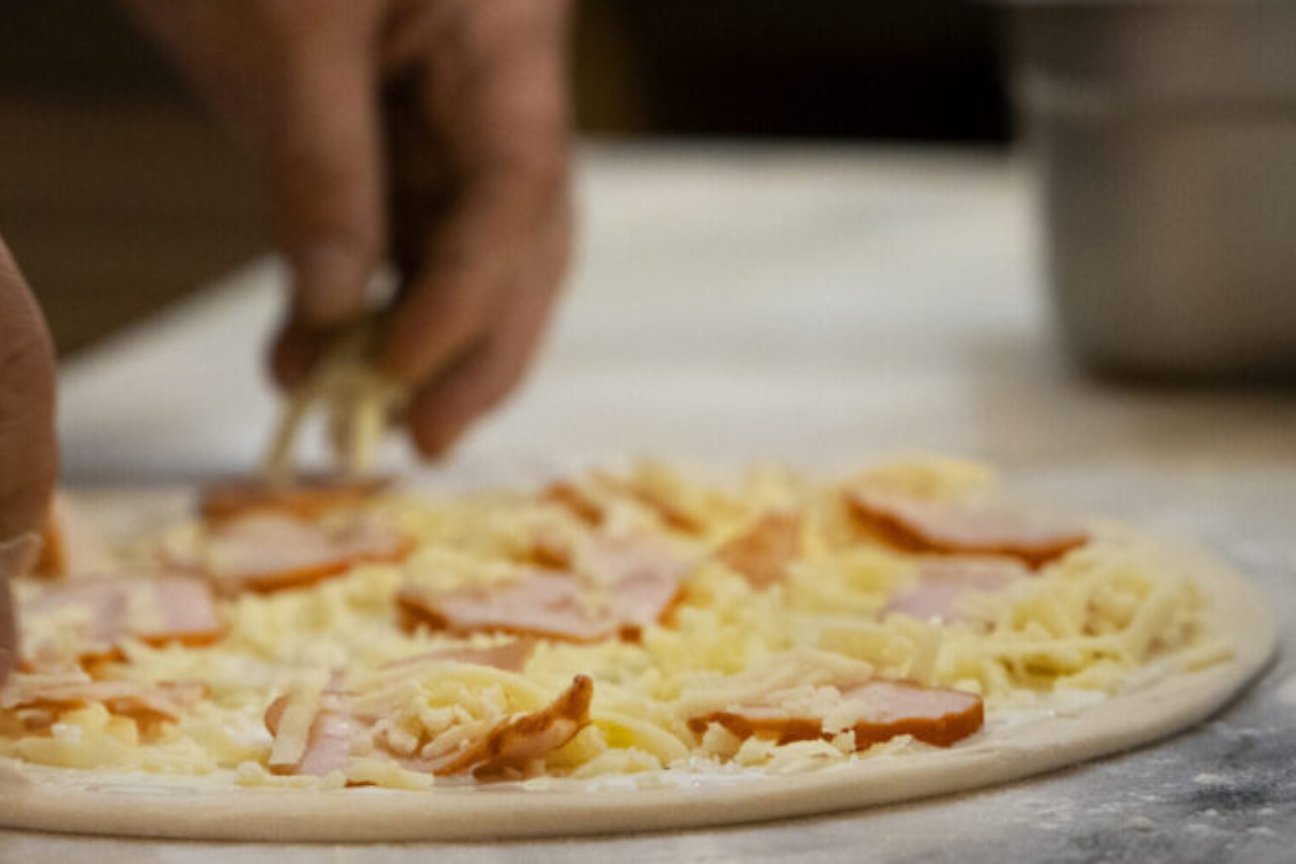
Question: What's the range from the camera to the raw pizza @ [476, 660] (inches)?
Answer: 25.3in

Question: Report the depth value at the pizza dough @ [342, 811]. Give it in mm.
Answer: 575mm

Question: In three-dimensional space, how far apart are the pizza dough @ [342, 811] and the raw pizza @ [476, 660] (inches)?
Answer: 2.9in

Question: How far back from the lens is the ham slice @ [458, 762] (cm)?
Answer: 58.9cm

